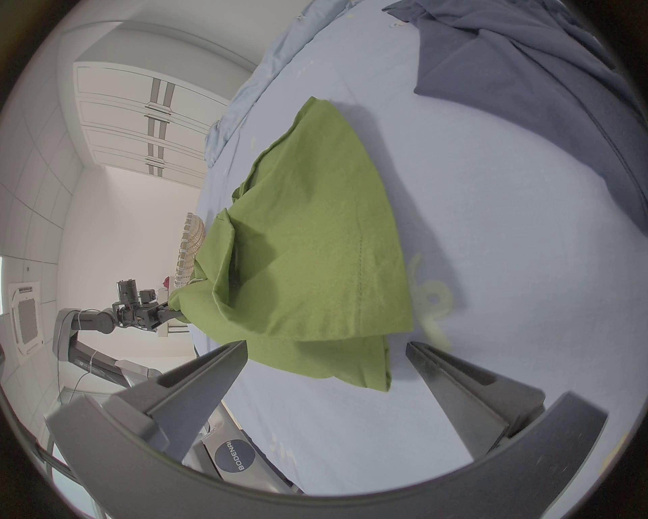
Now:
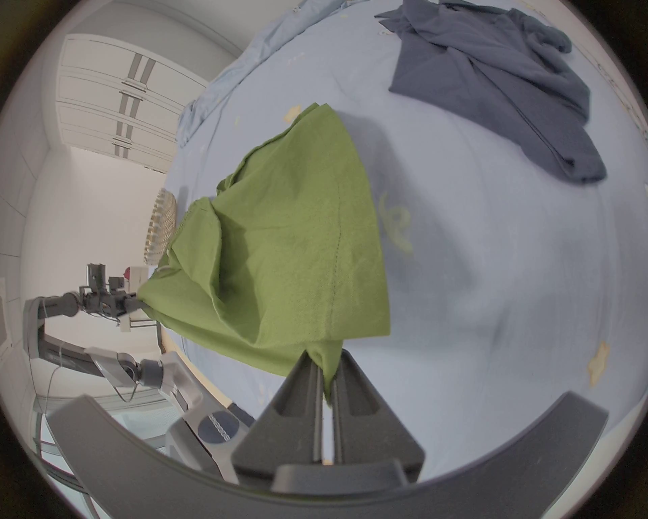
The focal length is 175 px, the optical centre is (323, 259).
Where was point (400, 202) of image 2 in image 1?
[439, 273]
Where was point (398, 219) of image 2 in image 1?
[435, 300]
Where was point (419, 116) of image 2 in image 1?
[463, 125]
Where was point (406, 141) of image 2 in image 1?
[448, 168]
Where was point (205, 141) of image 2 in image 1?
[227, 164]
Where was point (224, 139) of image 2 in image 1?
[242, 163]
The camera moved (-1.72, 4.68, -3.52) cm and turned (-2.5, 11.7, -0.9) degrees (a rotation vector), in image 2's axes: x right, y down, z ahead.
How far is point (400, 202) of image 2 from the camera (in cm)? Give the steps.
Match in image 1: (439, 273)
Lens distortion: too large to triangulate
Depth ~ 12.3 cm
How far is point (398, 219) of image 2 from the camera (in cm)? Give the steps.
Match in image 1: (435, 300)
Lens distortion: too large to triangulate
Depth ~ 12.2 cm
